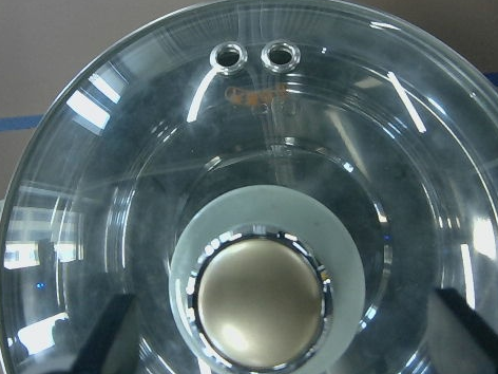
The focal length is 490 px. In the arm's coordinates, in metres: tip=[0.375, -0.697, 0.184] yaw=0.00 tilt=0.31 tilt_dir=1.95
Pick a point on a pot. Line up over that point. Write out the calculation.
Pot: pixel (253, 190)
Spot straight below the gripper: (280, 301)
Gap right in the image ~ -0.008 m
Gap up in the image ~ 0.036 m
Image right, in the arm's axes = (cos(yaw), sin(yaw)) = (cos(0.00), sin(0.00)) = (1.000, 0.000)
Image up, in the arm's axes = (-sin(yaw), cos(yaw)) = (0.000, 1.000)
Move = gap right * image right + gap up * image up = -0.008 * (1.000, 0.000) + 0.036 * (0.000, 1.000) = (-0.008, 0.036) m
Target = tip + move = (0.375, -0.697) + (-0.008, 0.036) = (0.367, -0.661) m
Distance to move = sqrt((-0.008)**2 + 0.036**2) = 0.037 m
Lined up to begin with (within 0.02 m)? 0.037 >= 0.02, so no
